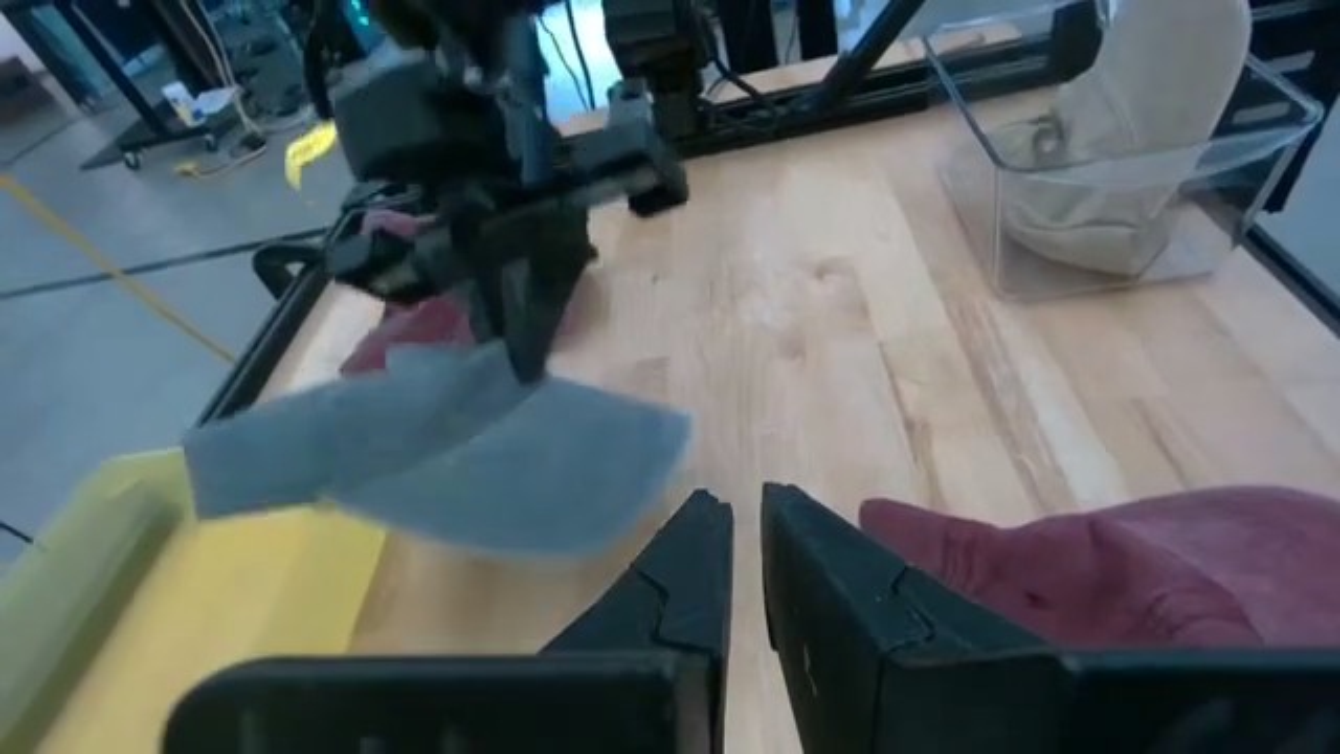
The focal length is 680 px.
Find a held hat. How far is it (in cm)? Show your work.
Location: (461, 461)
Edge pixels: (423, 535), (446, 348)
Size in pixels = √((446 − 423)² + (535 − 348)²) = 188 px
Actual size ≈ 7.9 cm
Distance = focal length × actual size / size in pixels = 680 × 7.9 / 188 = 28.6 cm
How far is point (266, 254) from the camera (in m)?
0.662
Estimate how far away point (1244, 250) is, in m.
0.425
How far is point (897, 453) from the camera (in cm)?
37.4
